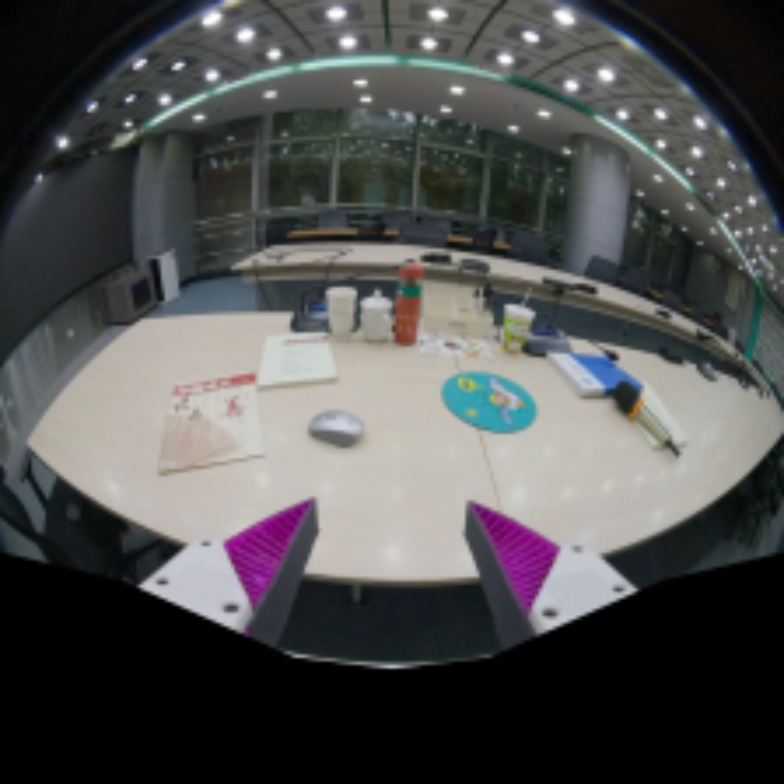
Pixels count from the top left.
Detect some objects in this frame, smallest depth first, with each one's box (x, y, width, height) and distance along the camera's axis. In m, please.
1. silver computer mouse: [308, 410, 56, 38], 0.507 m
2. white paper booklet: [158, 374, 104, 98], 0.522 m
3. teal round mouse pad: [441, 371, 95, 63], 0.642 m
4. white paper booklet: [259, 332, 77, 56], 0.731 m
5. red bottle: [396, 262, 28, 84], 0.748 m
6. white paper cup: [326, 287, 31, 53], 0.769 m
7. blue book: [570, 354, 70, 42], 0.776 m
8. white paper cup: [504, 304, 32, 50], 0.779 m
9. white ceramic mug: [360, 290, 32, 53], 0.788 m
10. gray office chair: [399, 217, 53, 31], 2.748 m
11. gray office chair: [472, 228, 25, 28], 2.976 m
12. gray office chair: [584, 256, 36, 28], 3.038 m
13. gray office chair: [508, 228, 45, 38], 3.079 m
14. gray office chair: [616, 266, 35, 32], 3.359 m
15. gray office chair: [318, 210, 28, 18], 4.091 m

